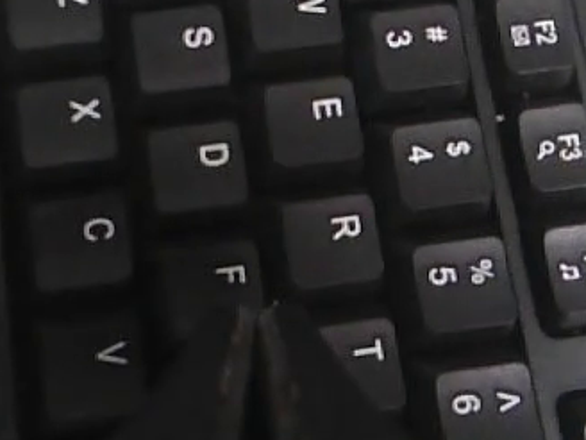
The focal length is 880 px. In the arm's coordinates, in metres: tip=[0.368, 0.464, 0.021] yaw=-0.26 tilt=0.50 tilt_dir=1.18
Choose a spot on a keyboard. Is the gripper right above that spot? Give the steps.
Keyboard: pixel (140, 52)
Going straight down, the gripper lands at: (247, 405)
Offset right in the image ≈ -0.017 m
Offset up in the image ≈ 0.053 m
Image right, in the arm's axes = (cos(yaw), sin(yaw)) = (cos(-0.26), sin(-0.26)) = (0.966, -0.257)
Image up, in the arm's axes = (-sin(yaw), cos(yaw)) = (0.257, 0.966)
Move = offset right × image right + offset up × image up = -0.017 × (0.966, -0.257) + 0.053 × (0.257, 0.966) = (-0.003, 0.056) m
New position = tip + move = (0.368, 0.464) + (-0.003, 0.056) = (0.365, 0.520) m
Length of the move = √((-0.003)² + 0.056²) = 0.056 m
Lined up (within 0.02 m)? 0.056 ≥ 0.02, so no
